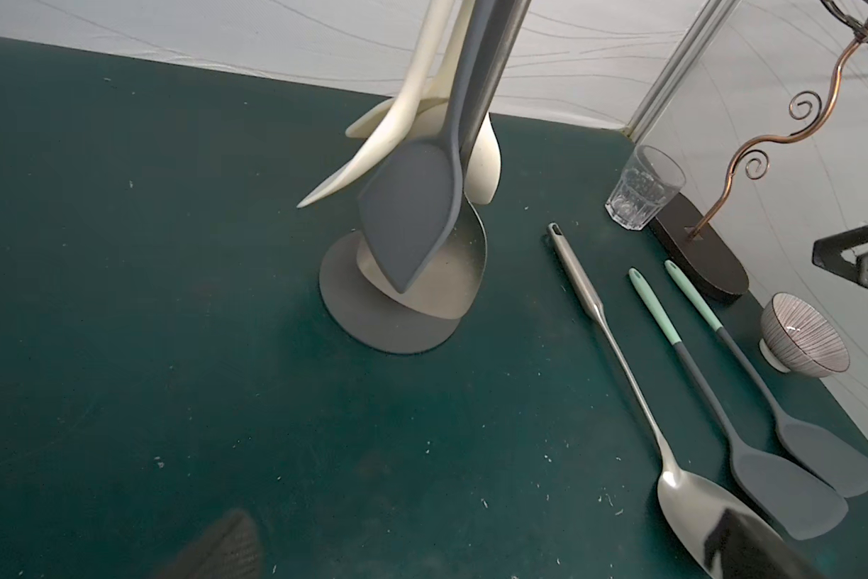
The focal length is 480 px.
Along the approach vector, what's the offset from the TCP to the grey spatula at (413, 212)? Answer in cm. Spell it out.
Twenty-four centimetres
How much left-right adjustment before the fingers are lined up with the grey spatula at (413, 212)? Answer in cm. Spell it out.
Five centimetres to the left
